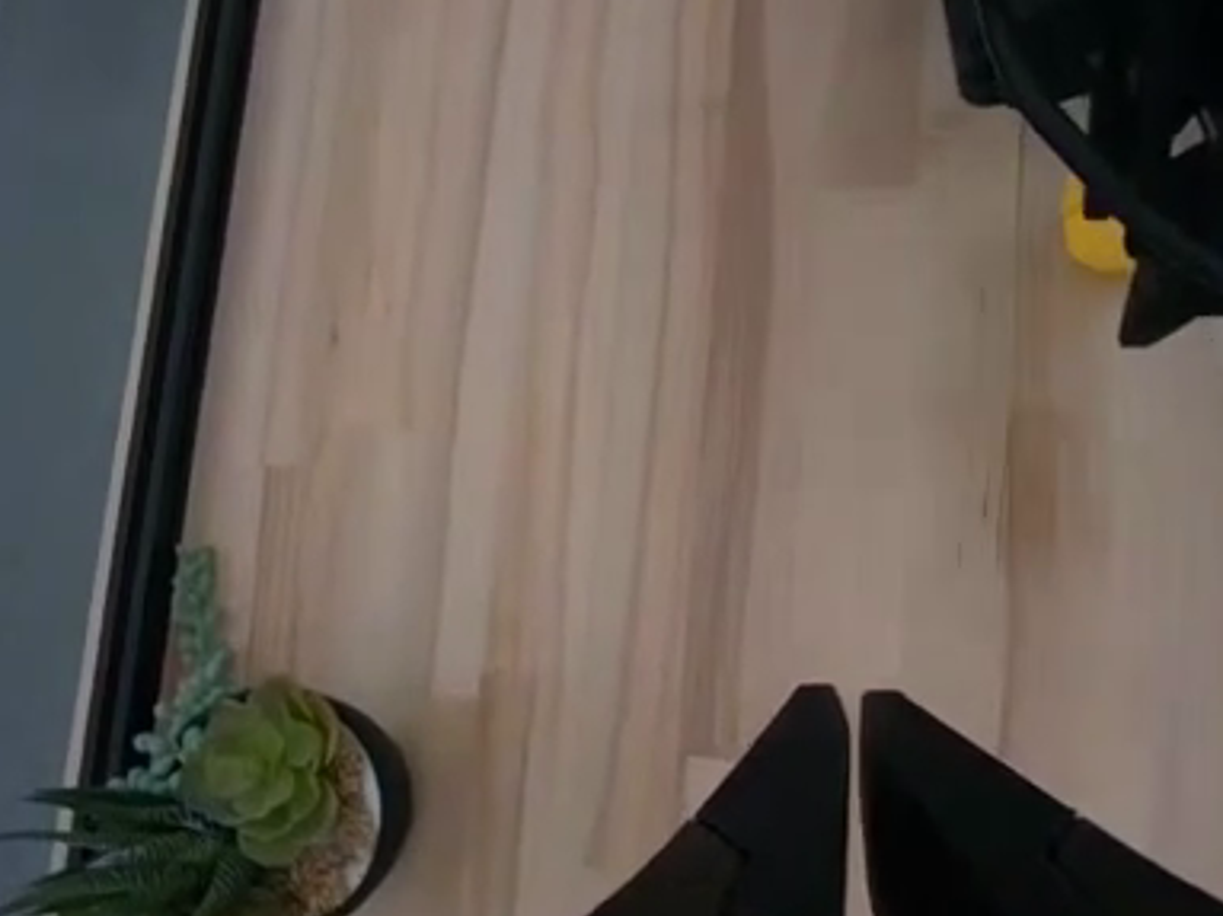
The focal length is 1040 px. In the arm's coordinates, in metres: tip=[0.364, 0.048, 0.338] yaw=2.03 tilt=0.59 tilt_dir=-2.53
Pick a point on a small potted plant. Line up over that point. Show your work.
Small potted plant: at (234, 844)
Going straight down, the gripper lands at: (871, 791)
Gap right in the image ≈ -0.241 m
Gap up in the image ≈ -0.019 m
Image right, in the arm's axes = (cos(yaw), sin(yaw)) = (cos(2.03), sin(2.03)) = (-0.443, 0.896)
Image up, in the arm's axes = (-sin(yaw), cos(yaw)) = (-0.896, -0.443)
Move = gap right × image right + gap up × image up = -0.241 × (-0.443, 0.896) + (-0.019) × (-0.896, -0.443) = (0.124, -0.208) m
New position = tip + move = (0.364, 0.048) + (0.124, -0.208) = (0.488, -0.160) m
Distance to move = √(0.124² + (-0.208)²) = 0.242 m
Lined up already (within 0.02 m)? 0.242 ≥ 0.02, so no
